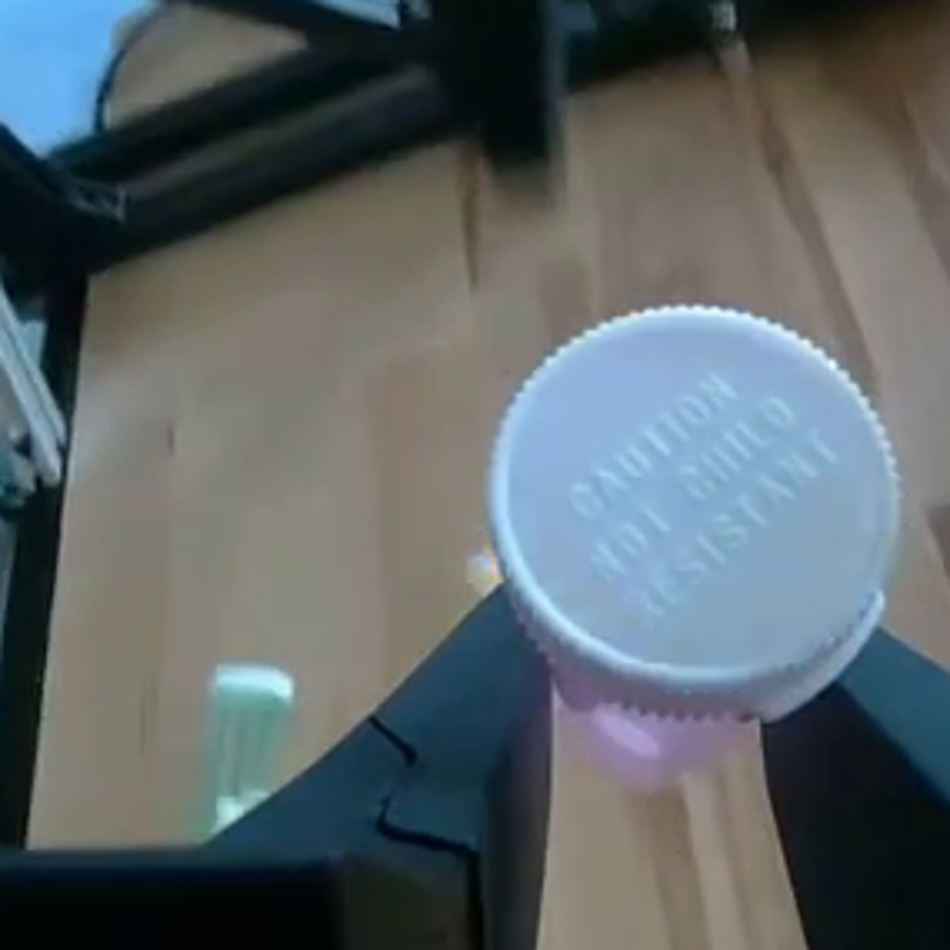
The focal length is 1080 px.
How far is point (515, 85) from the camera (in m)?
0.072
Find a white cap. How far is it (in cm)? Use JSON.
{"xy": [695, 485], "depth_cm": 6.8}
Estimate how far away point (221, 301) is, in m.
0.459
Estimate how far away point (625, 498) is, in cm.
6.8
